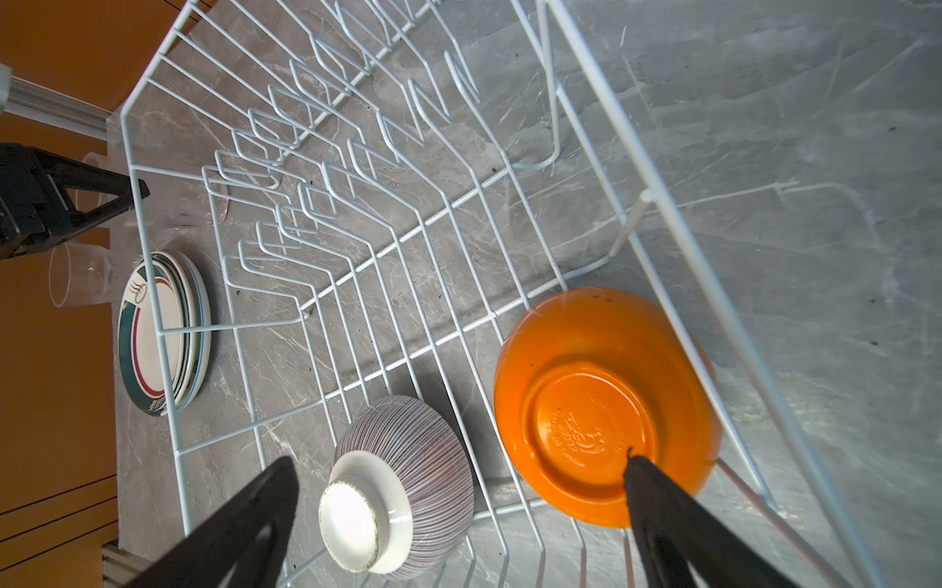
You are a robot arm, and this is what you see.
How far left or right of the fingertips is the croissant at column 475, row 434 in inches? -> Can't see any croissant.
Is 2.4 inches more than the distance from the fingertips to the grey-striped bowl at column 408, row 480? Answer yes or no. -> No.
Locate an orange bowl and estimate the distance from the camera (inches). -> column 601, row 407, 5.4 inches
